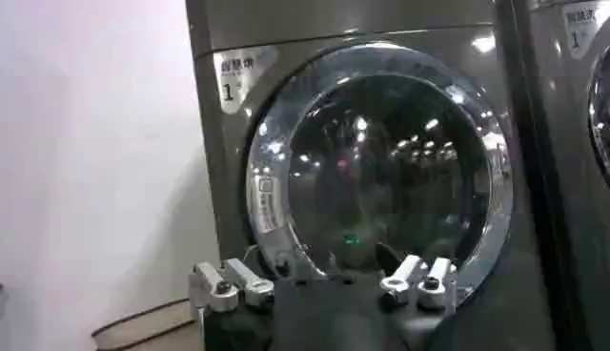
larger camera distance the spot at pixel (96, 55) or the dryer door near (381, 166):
The spot at pixel (96, 55).
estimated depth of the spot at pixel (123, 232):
1.430 m.
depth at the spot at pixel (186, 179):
1.486 m.
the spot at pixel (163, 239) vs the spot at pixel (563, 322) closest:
The spot at pixel (563, 322).
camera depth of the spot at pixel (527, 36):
0.733 m.
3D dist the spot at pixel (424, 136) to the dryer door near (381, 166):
0.114 m.
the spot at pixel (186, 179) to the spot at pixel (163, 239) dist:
0.296 m.
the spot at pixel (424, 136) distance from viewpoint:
0.690 m.
